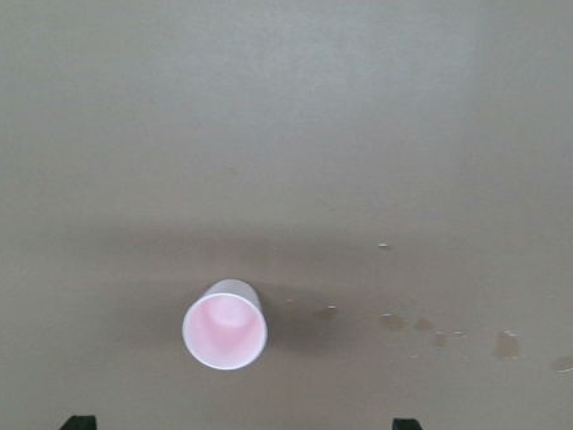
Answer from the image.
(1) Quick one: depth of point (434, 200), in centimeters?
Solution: around 52.9 cm
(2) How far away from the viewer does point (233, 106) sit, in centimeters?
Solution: around 50.8 cm
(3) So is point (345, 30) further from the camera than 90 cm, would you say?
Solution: nope
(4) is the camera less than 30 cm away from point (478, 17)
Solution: nope
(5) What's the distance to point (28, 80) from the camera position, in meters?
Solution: around 0.499 m
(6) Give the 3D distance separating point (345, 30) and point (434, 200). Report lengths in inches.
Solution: around 7.7 in
